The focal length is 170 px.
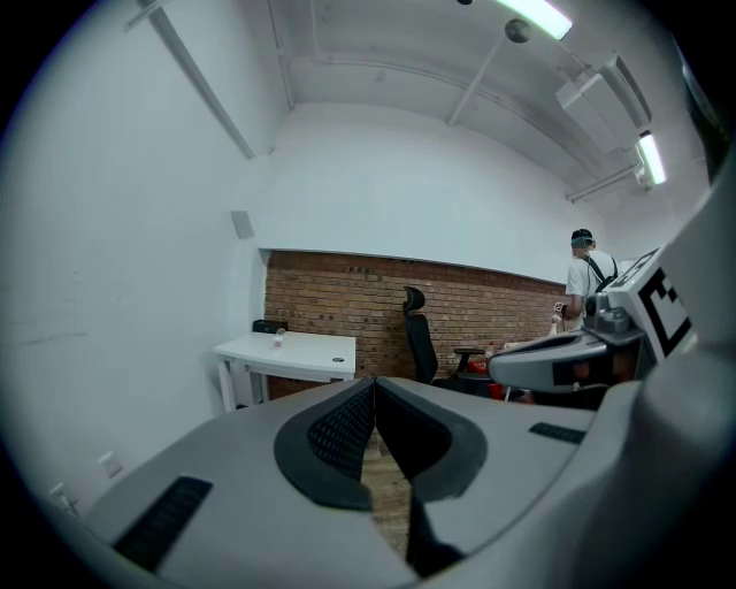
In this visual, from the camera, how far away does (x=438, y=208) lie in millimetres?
1311

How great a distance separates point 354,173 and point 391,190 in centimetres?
33.3

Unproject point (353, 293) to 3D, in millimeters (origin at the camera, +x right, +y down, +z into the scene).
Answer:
(-132, 6, 1401)

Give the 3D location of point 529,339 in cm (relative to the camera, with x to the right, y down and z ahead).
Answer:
(185.1, 54.3, 155.9)

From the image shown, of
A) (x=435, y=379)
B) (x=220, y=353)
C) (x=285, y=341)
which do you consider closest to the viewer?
(x=220, y=353)

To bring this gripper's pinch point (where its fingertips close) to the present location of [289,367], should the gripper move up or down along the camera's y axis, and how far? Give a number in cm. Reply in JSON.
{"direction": "down", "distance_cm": 31.5}

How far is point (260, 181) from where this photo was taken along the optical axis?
116.7 centimetres

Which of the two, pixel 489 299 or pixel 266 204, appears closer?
pixel 266 204

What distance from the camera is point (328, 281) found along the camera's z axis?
4.547 feet

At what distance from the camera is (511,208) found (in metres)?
1.387

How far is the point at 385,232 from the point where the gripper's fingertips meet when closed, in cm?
127.6

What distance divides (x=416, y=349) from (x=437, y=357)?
0.605 meters

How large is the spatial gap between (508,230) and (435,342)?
130.9 centimetres

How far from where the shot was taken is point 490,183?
4.476ft

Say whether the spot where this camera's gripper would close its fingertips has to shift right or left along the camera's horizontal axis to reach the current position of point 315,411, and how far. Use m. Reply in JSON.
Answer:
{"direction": "left", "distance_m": 0.031}

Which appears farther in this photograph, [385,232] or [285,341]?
[385,232]

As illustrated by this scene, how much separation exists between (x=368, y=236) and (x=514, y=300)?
65.39 inches

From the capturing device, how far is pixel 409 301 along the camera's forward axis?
1089 millimetres

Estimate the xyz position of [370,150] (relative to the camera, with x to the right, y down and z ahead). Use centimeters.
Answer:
(0.9, -124.4, 125.8)

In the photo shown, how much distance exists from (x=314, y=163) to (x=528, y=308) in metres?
2.604

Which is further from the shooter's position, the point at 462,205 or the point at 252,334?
the point at 462,205

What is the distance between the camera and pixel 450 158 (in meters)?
1.326

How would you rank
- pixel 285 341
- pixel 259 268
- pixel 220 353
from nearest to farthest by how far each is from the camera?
1. pixel 220 353
2. pixel 285 341
3. pixel 259 268

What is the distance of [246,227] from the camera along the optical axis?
1069 mm

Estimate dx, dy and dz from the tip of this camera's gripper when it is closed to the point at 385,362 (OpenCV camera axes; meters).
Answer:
(0.127, 0.540, 1.302)

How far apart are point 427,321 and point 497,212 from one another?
126.7cm

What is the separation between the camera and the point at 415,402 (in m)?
0.073
